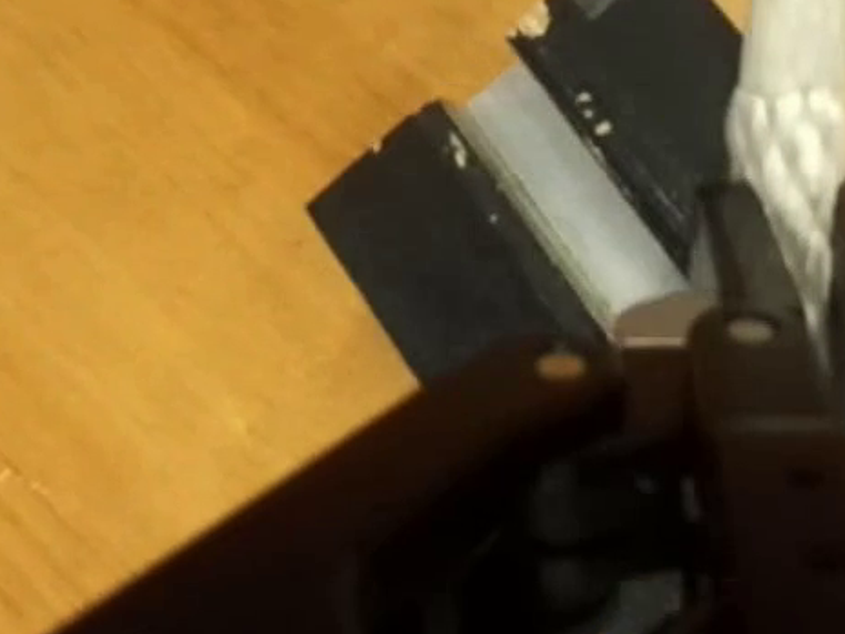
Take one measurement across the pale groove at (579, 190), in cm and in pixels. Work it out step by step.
True span ≈ 1.4 cm
Edge pixels: (530, 226), (607, 171)
Span in pixels = sqrt((607 - 530)^2 + (226 - 171)^2) = 95 px
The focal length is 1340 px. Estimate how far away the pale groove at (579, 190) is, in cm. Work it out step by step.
Depth = focal length * true span / span in pixels = 1340 * 1.4 / 95 = 19.7 cm
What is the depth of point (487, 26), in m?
0.259
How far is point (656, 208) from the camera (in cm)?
17.9
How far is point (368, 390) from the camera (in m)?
0.255
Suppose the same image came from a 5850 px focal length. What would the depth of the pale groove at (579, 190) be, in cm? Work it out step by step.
Depth = focal length * true span / span in pixels = 5850 * 1.4 / 95 = 86.2 cm
